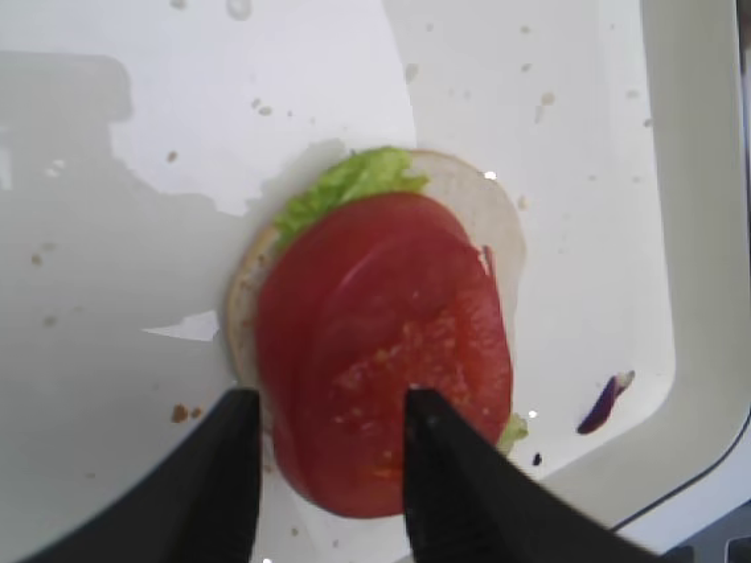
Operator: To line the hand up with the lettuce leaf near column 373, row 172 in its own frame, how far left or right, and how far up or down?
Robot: right: 1.0 cm, up: 3.9 cm
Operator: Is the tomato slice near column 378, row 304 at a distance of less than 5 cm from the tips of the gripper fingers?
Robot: yep
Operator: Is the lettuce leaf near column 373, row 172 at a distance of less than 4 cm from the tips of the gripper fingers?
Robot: nope
